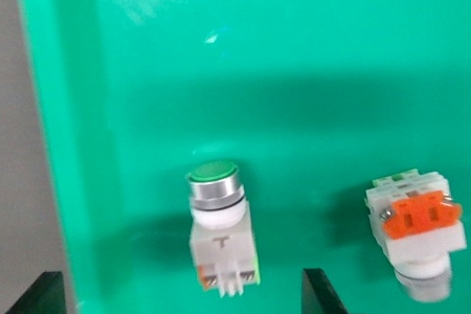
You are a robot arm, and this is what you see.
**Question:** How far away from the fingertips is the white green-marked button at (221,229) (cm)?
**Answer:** 4.2cm.

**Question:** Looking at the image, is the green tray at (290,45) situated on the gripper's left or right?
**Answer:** Right.

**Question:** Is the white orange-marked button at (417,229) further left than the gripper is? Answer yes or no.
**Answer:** No.

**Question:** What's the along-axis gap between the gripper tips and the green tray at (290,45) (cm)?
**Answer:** 4.5cm.

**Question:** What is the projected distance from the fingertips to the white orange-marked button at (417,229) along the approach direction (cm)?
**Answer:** 3.3cm.

